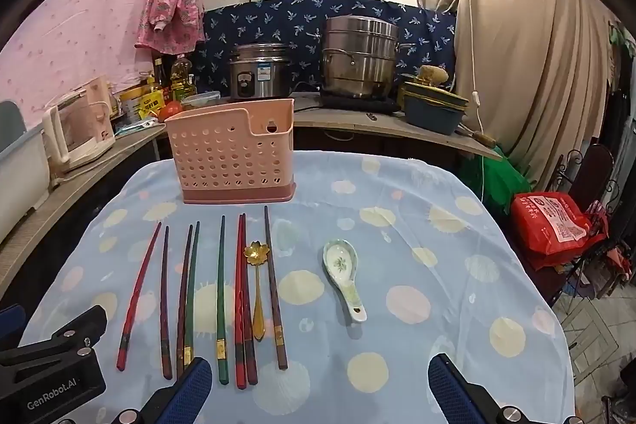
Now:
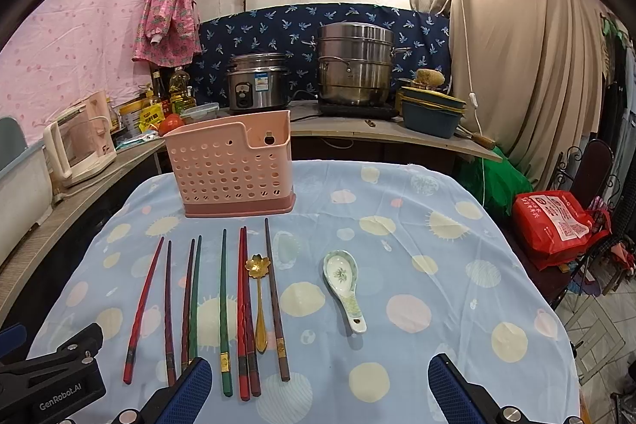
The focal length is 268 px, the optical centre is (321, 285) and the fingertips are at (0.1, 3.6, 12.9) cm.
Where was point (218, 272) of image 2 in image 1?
[216, 259]
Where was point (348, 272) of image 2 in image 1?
[348, 262]
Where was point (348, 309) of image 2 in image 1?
[348, 298]
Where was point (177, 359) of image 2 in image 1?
[173, 345]
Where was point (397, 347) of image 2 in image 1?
[397, 337]
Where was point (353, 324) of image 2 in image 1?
[353, 313]
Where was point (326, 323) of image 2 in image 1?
[325, 312]
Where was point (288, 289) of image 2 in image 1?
[286, 277]
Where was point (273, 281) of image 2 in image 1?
[272, 268]
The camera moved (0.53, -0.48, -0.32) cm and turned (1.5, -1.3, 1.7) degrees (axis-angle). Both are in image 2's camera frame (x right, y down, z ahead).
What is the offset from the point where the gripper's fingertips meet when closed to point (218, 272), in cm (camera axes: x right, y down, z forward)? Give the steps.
Same point in image 1: (216, 259)
Lens distortion: small
Without the rotation = (216, 259) rotated by (-1.5, 1.3, -1.7) degrees = (223, 269)
Disparity in x = 223 − 218 = 5 px, too small to triangulate
Estimated depth ≈ 30.3 cm
Right of the camera ≈ -12.3 cm
Down from the camera ≈ -1.5 cm
Offset = (right, down, depth) − fingertips = (-12.3, -1.5, 30.3) − (0.1, 3.6, 12.9) = (-12.4, -5.1, 17.4) cm
If I closed now, would that point be between the fingertips? no
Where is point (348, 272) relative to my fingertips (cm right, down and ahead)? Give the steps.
Same point in image 1: (348, 262)
Lens distortion: small
Without the rotation = (348, 262) rotated by (-1.5, 1.3, -1.7) degrees = (354, 268)
Disparity in x = 354 − 348 = 6 px, too small to triangulate
Estimated depth ≈ 29.4 cm
Right of the camera = (x − centre x) × depth ÷ focal length = (348 − 321) × 29.4 ÷ 268 = 3.0 cm
Down from the camera = (y − centre y) × depth ÷ focal length = (272 − 285) × 29.4 ÷ 268 = -1.4 cm
Offset = (right, down, depth) − fingertips = (3.0, -1.4, 29.4) − (0.1, 3.6, 12.9) = (2.9, -5.0, 16.5) cm
If I closed now, would that point be between the fingertips? no
